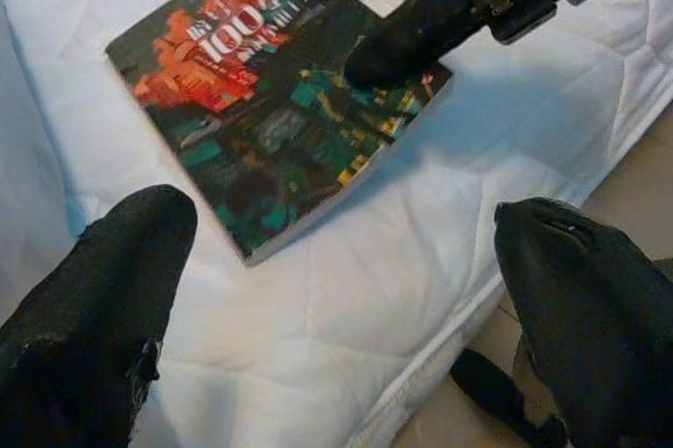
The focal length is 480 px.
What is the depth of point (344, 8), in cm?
33.8
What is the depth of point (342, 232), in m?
0.284
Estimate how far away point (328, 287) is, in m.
0.272
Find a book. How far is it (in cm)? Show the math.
Position in the image: (233, 67)
Endpoints: (179, 160), (362, 5)
Size in pixels = √((362 - 179)² + (160 - 5)²) = 240 px
Physical size ≈ 16.7 cm
Depth = focal length · physical size / size in pixels = 480 · 16.7 / 240 = 33.4 cm
